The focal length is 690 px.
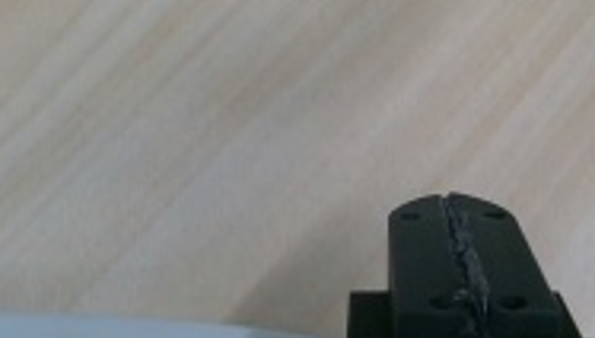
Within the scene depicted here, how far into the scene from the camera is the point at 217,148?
142mm

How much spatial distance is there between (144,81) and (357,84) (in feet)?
0.144

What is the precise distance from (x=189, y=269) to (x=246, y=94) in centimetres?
3.8

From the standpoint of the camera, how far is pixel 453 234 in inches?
3.64

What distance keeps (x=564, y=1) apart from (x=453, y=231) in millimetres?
89

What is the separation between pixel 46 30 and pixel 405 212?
0.092 metres

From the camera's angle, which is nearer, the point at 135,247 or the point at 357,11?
the point at 135,247

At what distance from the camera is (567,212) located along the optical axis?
137 millimetres

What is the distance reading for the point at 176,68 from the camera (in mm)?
149

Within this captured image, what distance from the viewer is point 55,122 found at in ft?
0.473

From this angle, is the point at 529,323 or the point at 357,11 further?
the point at 357,11

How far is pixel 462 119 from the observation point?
0.145 metres

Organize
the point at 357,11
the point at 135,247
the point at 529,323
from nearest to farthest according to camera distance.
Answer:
the point at 529,323 < the point at 135,247 < the point at 357,11

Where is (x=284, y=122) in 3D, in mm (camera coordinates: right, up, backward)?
(-2, 9, -144)

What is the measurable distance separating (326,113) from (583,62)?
0.060m

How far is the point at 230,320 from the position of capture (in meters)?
0.129

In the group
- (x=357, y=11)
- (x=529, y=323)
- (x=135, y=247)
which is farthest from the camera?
(x=357, y=11)

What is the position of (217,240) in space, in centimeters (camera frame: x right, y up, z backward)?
(-1.5, -1.4, -13.5)

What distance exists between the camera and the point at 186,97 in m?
0.146

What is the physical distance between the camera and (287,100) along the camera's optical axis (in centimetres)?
14.6

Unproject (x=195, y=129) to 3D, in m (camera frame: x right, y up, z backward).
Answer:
(-0.020, 0.008, -0.144)
